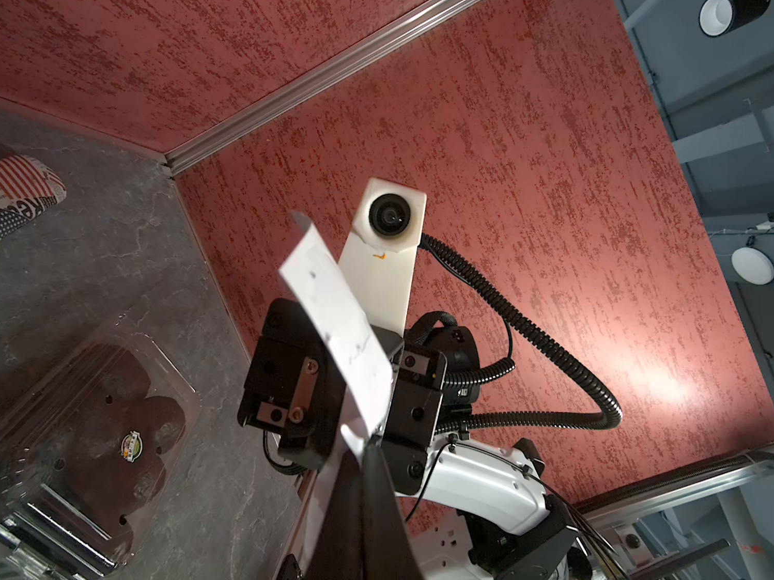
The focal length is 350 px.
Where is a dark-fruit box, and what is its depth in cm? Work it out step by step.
Position in the image: (84, 443)
Opposite edges: (18, 402), (144, 533)
Size in the image = √((144 − 18)² + (533 − 402)²) = 182 px
Actual size ≈ 14.6 cm
Depth = focal length × actual size / size in the image = 350 × 14.6 / 182 = 28.1 cm
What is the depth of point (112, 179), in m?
0.556
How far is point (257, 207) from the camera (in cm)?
78.2
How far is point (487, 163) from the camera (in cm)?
71.6
